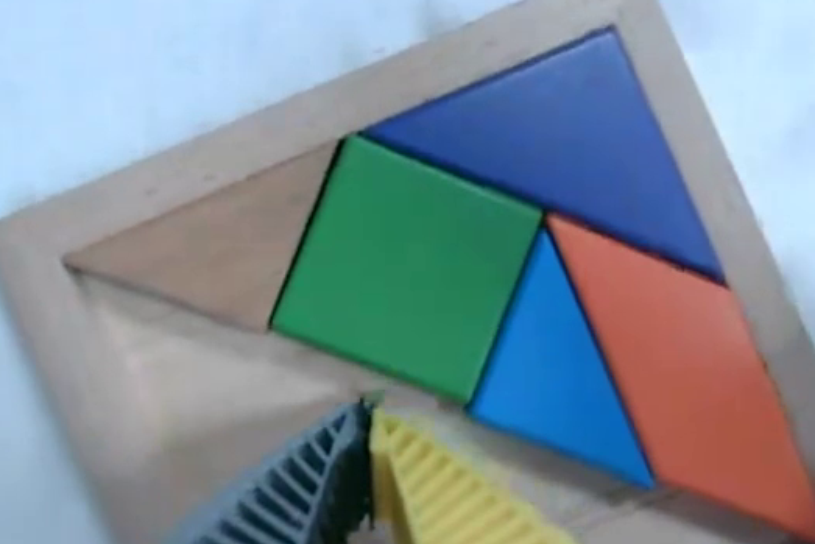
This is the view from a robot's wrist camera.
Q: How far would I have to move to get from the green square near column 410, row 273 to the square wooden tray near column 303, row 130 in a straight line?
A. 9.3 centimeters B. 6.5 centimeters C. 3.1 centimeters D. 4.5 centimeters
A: C. 3.1 centimeters
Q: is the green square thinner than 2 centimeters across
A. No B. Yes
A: A. No
